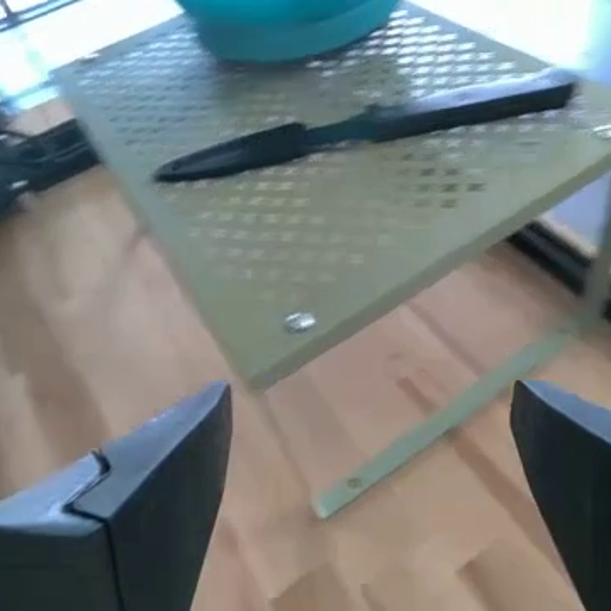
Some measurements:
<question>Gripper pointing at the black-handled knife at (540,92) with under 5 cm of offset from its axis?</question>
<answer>No.</answer>
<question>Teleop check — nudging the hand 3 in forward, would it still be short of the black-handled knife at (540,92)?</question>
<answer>Yes.</answer>
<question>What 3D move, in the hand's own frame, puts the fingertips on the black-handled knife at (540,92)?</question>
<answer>Right: 9.2 cm / up: 5.9 cm / forward: 19.0 cm.</answer>
